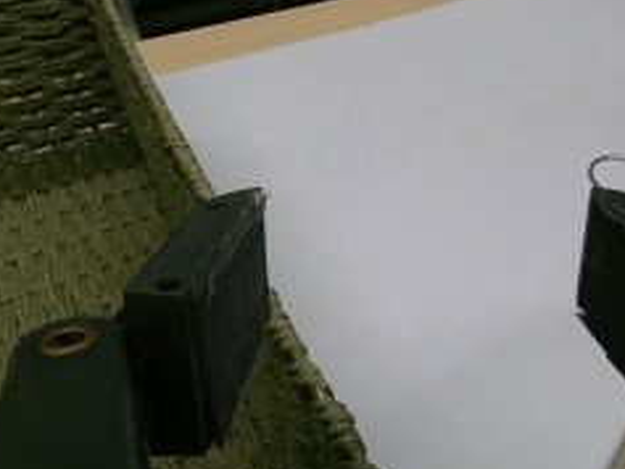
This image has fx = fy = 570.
Has the spot at <93, 98> got more than 0.26 m of space between it and the camera? (yes/no)
Answer:
yes
Has the spot at <565, 386> got more than 0.48 m of space between it and the camera? (yes/no)
Answer:
no
Has the spot at <1, 346> got more than 0.1 m of space between it and the camera? (yes/no)
Answer:
yes
Has the spot at <597, 309> got more than 0.039 m of space between it and the camera? (yes/no)
Answer:
yes
